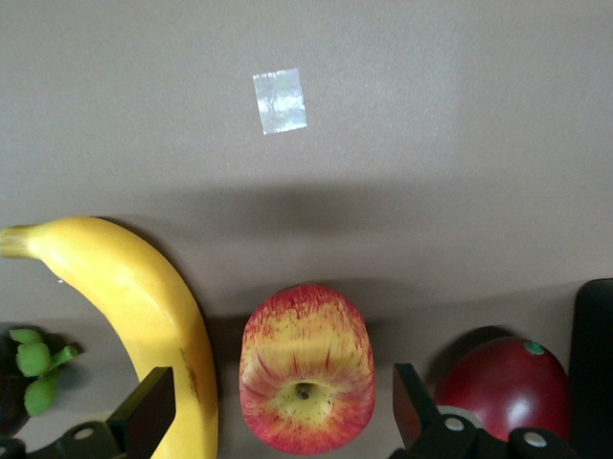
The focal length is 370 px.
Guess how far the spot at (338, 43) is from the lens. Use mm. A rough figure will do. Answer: 185 mm
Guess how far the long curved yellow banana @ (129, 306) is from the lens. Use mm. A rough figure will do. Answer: 178 mm
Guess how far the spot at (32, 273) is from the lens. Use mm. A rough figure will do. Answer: 210 mm
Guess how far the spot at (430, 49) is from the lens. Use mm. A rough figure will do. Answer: 186 mm
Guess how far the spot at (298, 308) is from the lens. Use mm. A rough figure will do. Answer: 179 mm
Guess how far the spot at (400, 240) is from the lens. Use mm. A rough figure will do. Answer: 208 mm
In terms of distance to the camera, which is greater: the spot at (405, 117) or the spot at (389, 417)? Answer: The spot at (389, 417)
